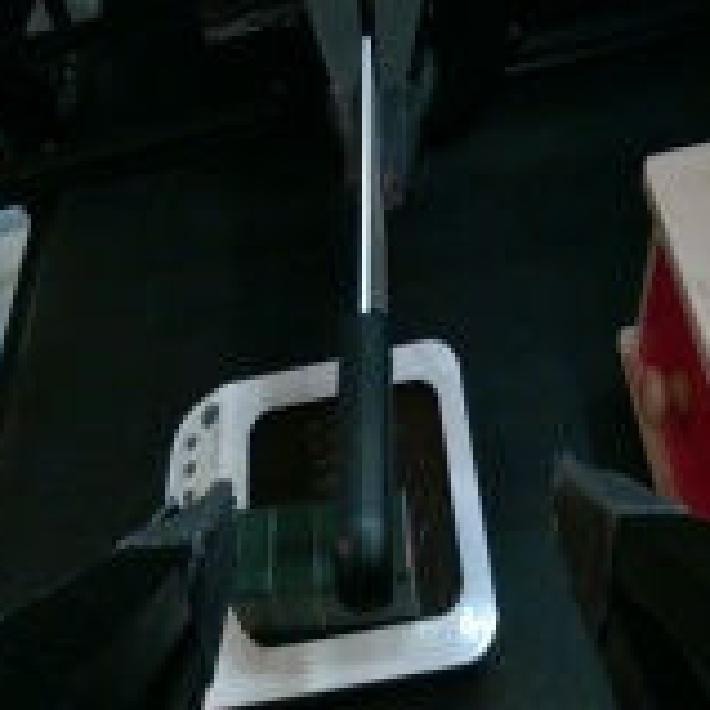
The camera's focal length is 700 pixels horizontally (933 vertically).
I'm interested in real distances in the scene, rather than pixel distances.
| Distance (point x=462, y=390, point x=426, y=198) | 16.8 cm |
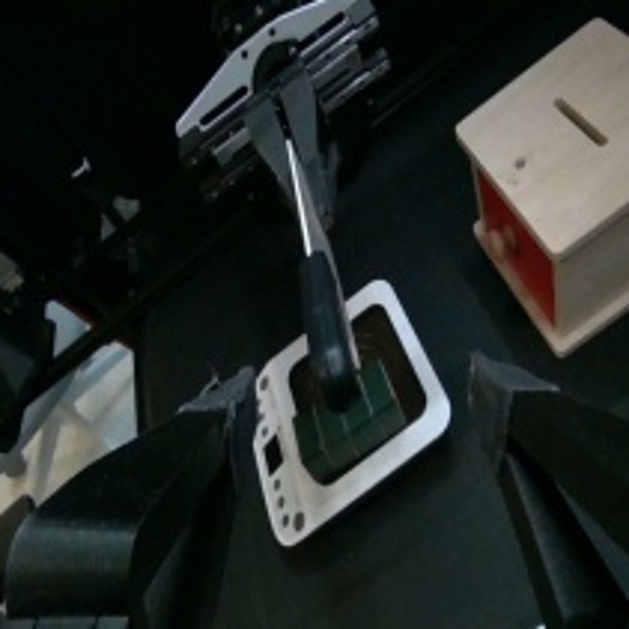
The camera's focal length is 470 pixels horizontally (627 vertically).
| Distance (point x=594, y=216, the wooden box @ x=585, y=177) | 3.1 cm |
